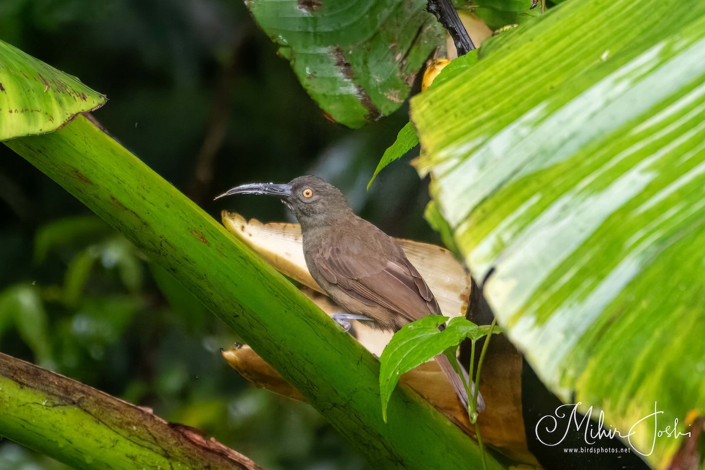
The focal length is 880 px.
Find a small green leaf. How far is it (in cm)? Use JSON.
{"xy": [422, 347], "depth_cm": 51.9}
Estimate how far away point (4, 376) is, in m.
0.56
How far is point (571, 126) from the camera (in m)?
0.42
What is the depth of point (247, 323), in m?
0.56
